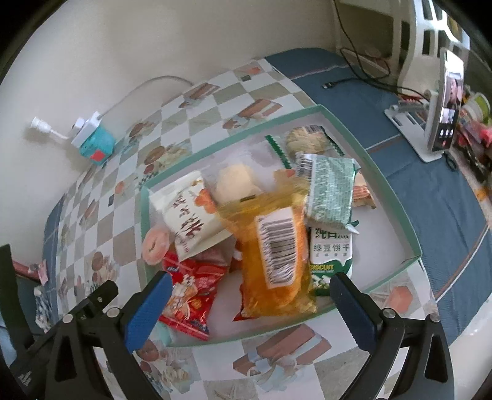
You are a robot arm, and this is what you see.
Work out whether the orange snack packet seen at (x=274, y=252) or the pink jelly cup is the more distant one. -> I think the pink jelly cup.
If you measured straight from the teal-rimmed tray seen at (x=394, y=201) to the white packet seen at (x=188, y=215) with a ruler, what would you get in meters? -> Roughly 0.214 m.
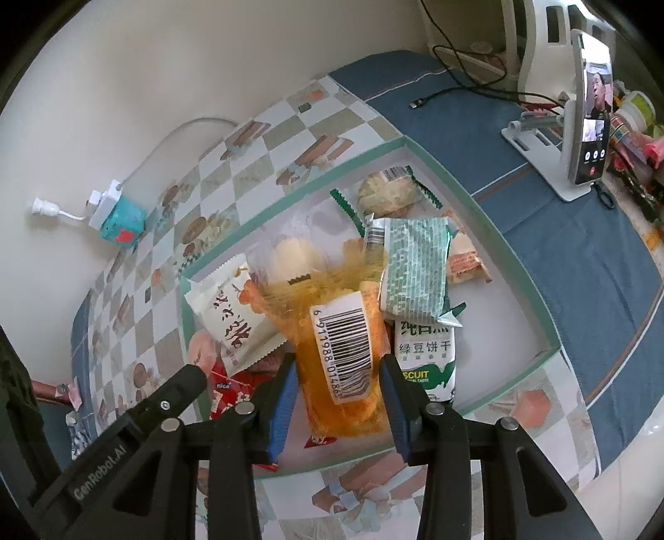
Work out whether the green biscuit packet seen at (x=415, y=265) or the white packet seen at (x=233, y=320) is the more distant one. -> I think the white packet.
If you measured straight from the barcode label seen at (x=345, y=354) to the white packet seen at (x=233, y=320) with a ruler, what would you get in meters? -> Roughly 0.102 m.
